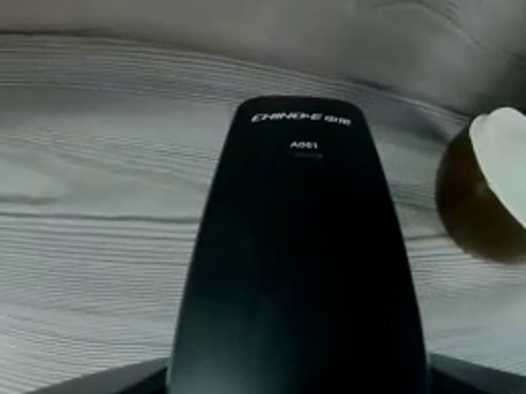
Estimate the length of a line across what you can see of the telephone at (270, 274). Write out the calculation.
Physical size ≈ 7.8 cm
Endpoints: (187, 274), (411, 274)
Size in the image = 411 - 187 = 224 px
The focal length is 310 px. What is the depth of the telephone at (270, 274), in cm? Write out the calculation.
Depth = focal length × physical size / size in the image = 310 × 7.8 / 224 = 10.8 cm
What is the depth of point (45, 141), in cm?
14.3
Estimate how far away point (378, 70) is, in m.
0.24
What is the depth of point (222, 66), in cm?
21.0
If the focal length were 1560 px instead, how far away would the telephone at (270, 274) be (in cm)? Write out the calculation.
Depth = focal length × physical size / size in the image = 1560 × 7.8 / 224 = 54.3 cm
